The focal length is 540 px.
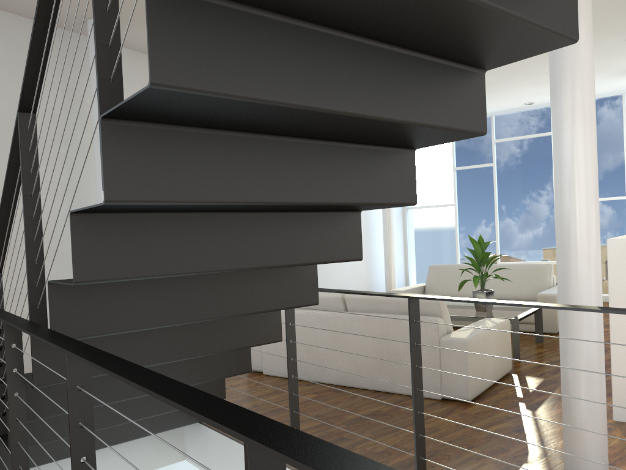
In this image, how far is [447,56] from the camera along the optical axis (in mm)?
1290

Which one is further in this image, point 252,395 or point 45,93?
point 45,93

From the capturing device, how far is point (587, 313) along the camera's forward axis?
1.93 meters

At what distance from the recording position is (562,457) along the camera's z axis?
7.03ft

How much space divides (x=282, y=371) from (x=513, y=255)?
4.54 meters

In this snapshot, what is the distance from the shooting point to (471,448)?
227 centimetres

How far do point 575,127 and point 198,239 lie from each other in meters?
1.38

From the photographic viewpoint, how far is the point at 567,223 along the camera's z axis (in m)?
1.94

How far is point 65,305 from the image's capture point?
4.78 ft

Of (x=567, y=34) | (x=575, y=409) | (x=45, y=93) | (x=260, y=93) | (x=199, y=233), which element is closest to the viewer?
(x=260, y=93)

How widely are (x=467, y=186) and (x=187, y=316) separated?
6.30 metres

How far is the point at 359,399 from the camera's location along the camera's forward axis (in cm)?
303

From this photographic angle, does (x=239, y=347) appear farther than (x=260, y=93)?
Yes

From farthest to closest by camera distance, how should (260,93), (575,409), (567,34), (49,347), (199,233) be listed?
(575,409) > (49,347) > (199,233) > (567,34) > (260,93)

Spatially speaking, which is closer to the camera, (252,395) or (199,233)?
(199,233)

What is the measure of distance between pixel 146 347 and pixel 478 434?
1515 mm

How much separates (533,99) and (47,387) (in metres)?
6.05

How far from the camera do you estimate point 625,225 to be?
6.33 meters

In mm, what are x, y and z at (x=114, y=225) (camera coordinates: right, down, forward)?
(-476, -57, 1301)

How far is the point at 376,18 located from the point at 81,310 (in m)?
1.07

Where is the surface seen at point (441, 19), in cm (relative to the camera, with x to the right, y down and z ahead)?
(25, -45, 107)

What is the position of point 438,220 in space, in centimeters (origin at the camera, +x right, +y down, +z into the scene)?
(176, -40, 763)

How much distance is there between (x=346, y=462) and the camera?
1.59 ft
